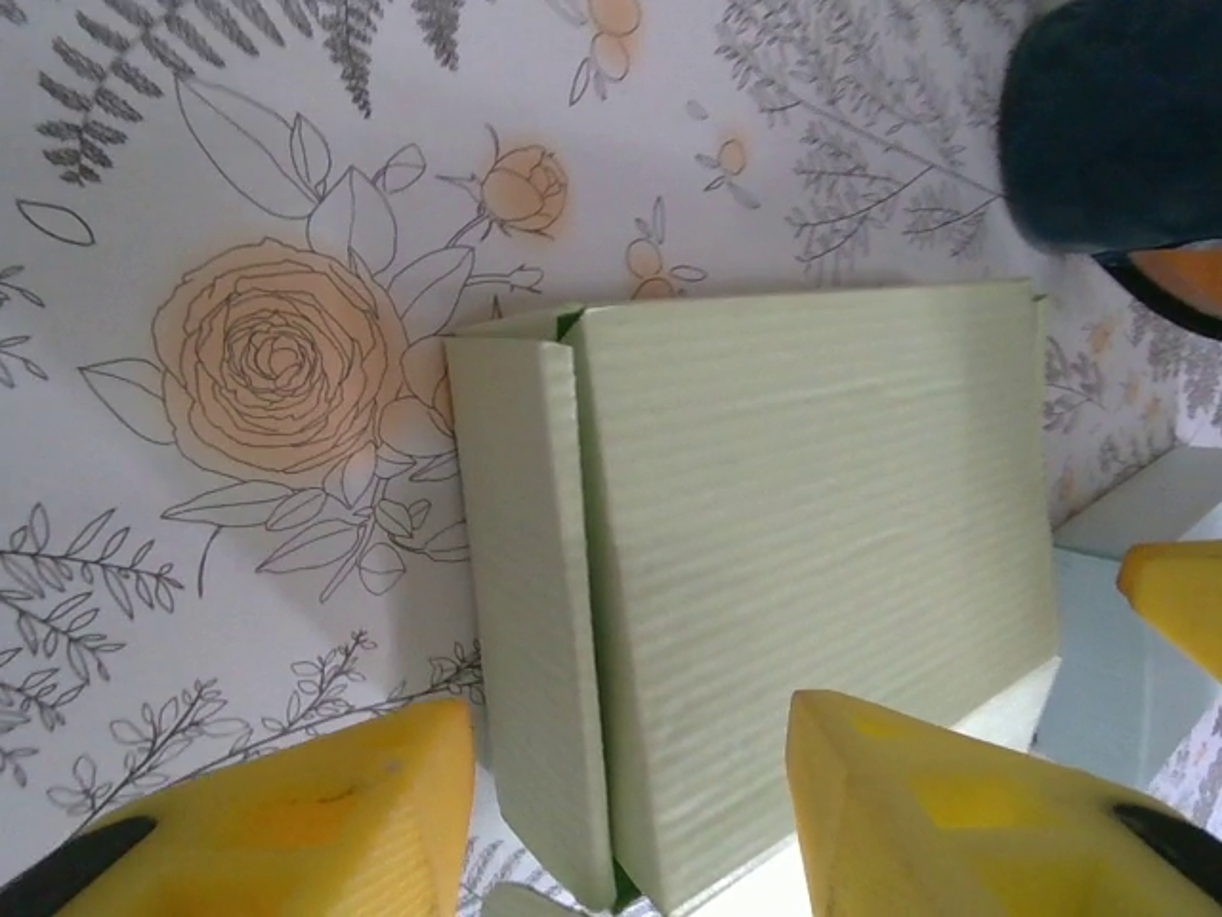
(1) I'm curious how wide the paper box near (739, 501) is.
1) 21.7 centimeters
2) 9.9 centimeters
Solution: 2
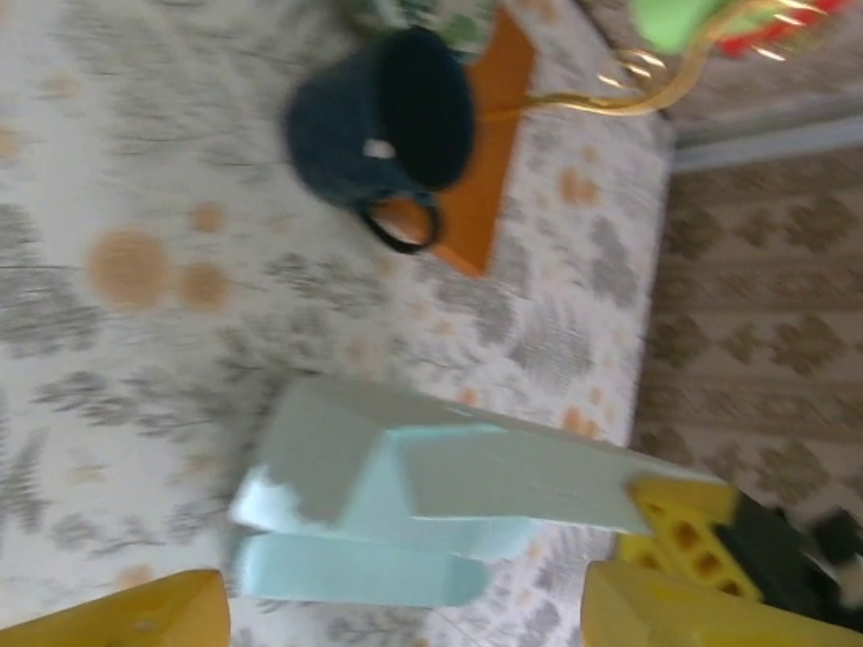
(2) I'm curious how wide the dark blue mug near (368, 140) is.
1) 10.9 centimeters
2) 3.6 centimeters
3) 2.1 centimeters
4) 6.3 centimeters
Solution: 1
